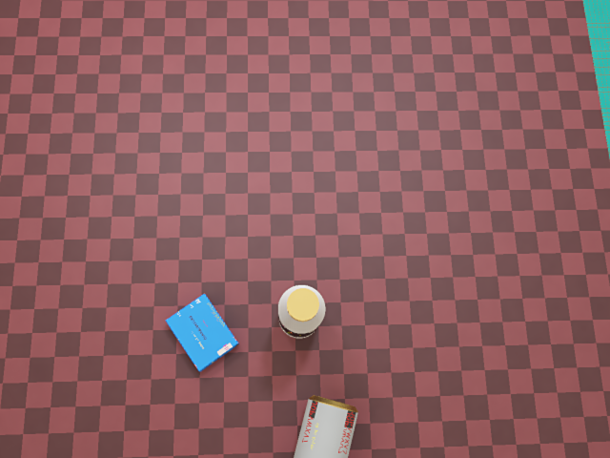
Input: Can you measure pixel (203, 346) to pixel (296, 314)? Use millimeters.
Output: approx. 144 mm
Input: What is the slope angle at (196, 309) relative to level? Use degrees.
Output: approx. 0°
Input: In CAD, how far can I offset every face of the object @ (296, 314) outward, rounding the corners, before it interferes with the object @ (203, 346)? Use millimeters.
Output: approx. 49 mm
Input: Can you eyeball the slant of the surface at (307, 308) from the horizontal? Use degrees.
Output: approx. 0°
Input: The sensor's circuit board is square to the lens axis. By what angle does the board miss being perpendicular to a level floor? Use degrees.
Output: approx. 75°
